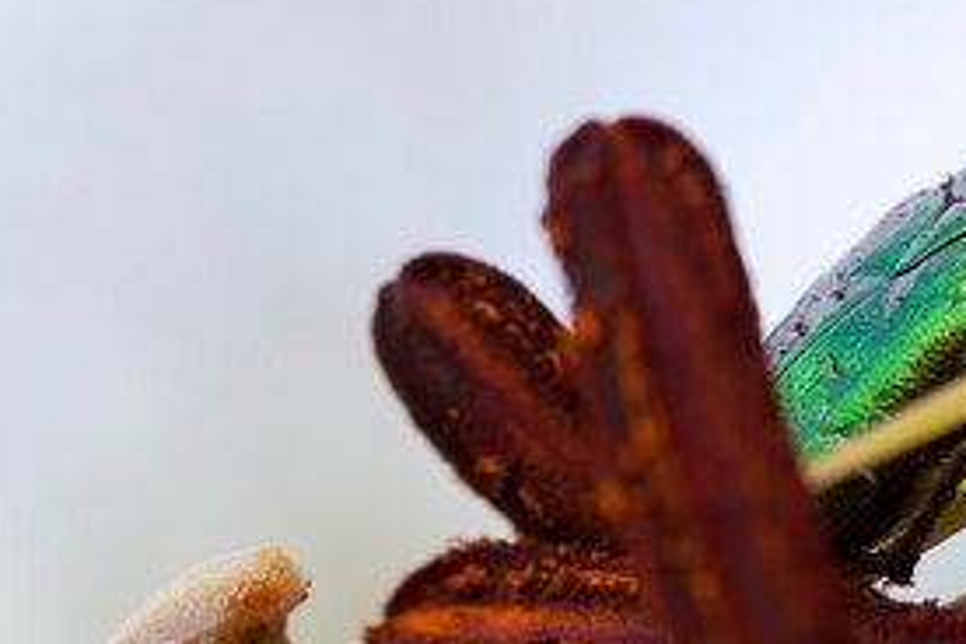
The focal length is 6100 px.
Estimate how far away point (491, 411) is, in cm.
18.8
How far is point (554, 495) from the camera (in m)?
0.188
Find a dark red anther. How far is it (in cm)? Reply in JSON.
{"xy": [491, 390], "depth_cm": 18.8}
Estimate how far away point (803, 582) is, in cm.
15.9
